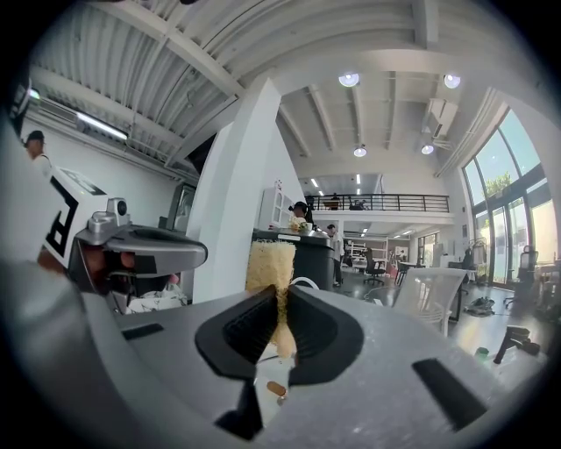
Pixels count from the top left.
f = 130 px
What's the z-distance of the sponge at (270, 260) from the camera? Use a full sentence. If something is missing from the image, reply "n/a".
The sponge at (270, 260) has a depth from the camera of 0.12 m.
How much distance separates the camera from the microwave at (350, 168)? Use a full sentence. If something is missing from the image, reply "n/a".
n/a
